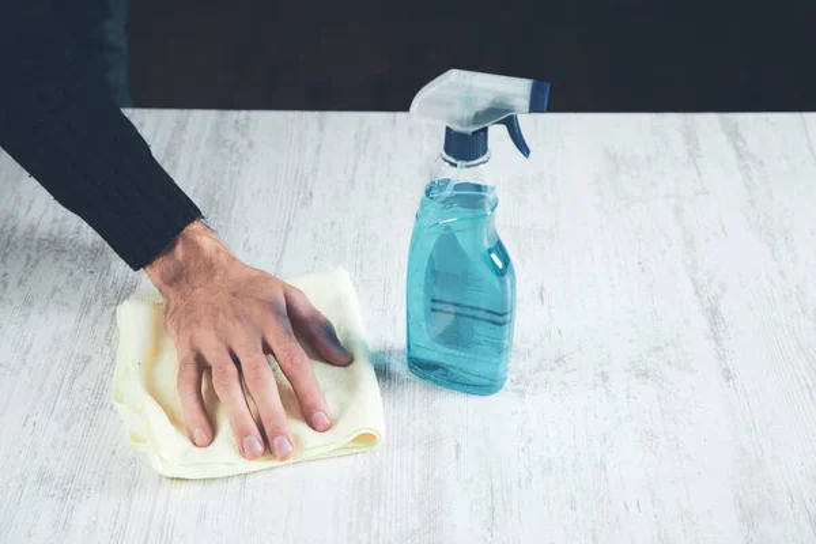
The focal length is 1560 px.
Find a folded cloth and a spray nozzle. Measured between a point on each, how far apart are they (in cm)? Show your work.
Folded cloth: pixel (222, 454), depth ≈ 120.9 cm
Spray nozzle: pixel (479, 109), depth ≈ 114.4 cm
Offset across the image ≈ 32.6 cm
Depth offset = 120.9 - 114.4 = 6.5 cm
Straight-line distance = √(offset across the image² + depth offset²) = √(32.6² + 6.5²) = 33.2 cm
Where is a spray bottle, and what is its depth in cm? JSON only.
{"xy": [464, 235], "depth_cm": 121.4}
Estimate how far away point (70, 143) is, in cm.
135.8
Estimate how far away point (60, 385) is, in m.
1.288
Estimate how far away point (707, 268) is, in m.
1.410
